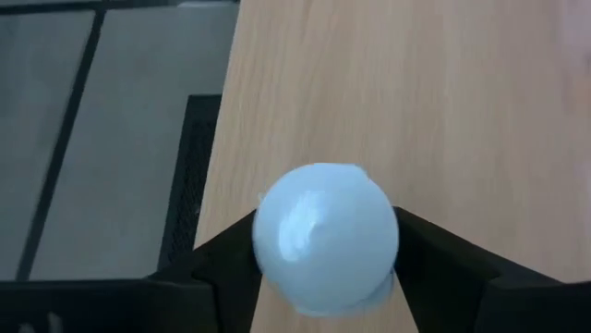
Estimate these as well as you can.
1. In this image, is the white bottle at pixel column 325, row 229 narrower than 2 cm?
no
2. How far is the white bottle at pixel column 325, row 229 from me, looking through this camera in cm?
7.6 cm
